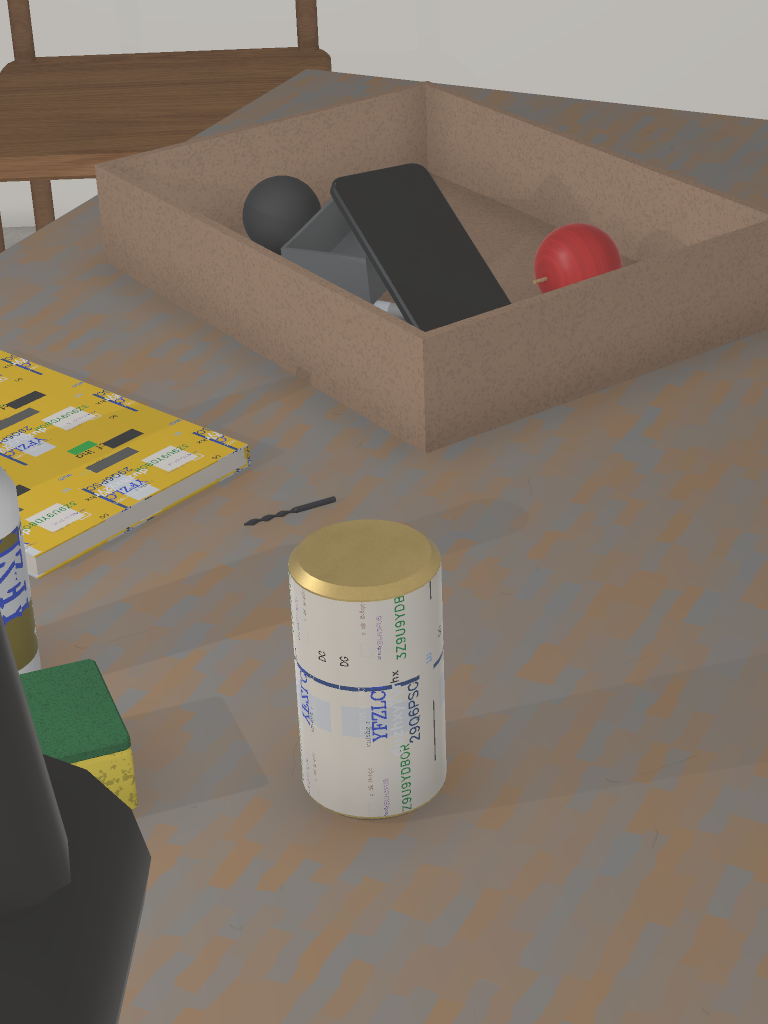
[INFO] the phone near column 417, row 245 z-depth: 4.4 feet
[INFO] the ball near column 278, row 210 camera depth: 4.8 feet
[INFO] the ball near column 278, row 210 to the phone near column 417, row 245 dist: 0.5 feet
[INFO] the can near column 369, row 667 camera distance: 2.8 feet
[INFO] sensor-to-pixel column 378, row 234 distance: 4.4 feet
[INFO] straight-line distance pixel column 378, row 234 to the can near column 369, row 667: 1.8 feet
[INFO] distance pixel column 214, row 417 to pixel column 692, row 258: 1.0 feet
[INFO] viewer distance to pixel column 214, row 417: 4.2 feet
